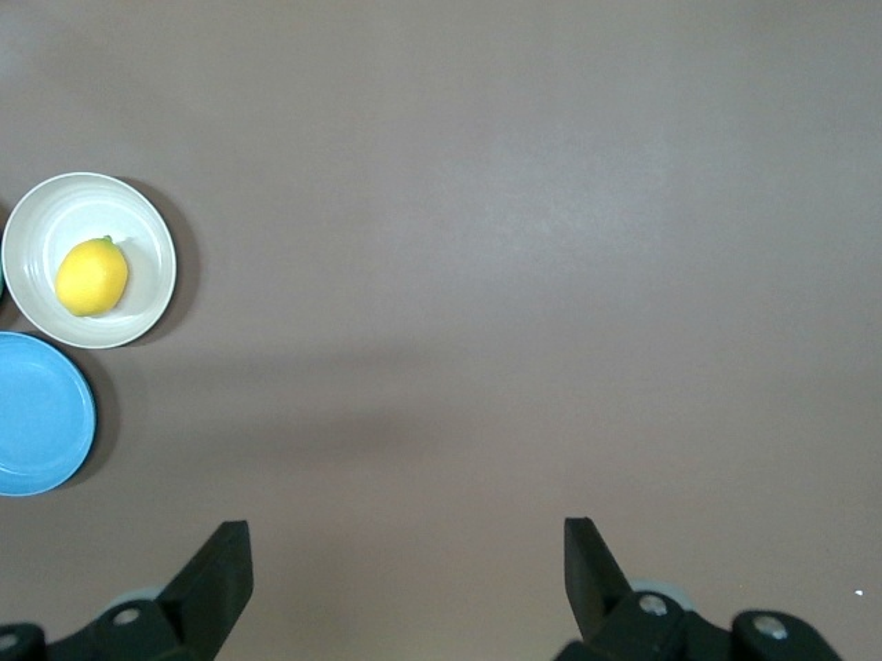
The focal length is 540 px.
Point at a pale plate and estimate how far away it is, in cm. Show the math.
Position in the image: (75, 207)
Edges: (30, 319), (148, 201)
Apparent span = √((148 − 30)² + (319 − 201)²) = 167 px
Actual span ≈ 19.3 cm
Distance from the camera = focal length × actual span ÷ apparent span = 540 × 19.3 ÷ 167 = 62.4 cm
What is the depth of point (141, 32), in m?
0.59
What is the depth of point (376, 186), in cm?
60.2
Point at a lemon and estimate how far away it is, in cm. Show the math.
Position in the image: (93, 271)
Edges: (65, 306), (119, 251)
Apparent span = √((119 − 65)² + (306 − 251)²) = 77 px
Actual span ≈ 8.0 cm
Distance from the camera = focal length × actual span ÷ apparent span = 540 × 8.0 ÷ 77 = 56.1 cm
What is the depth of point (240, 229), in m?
0.61
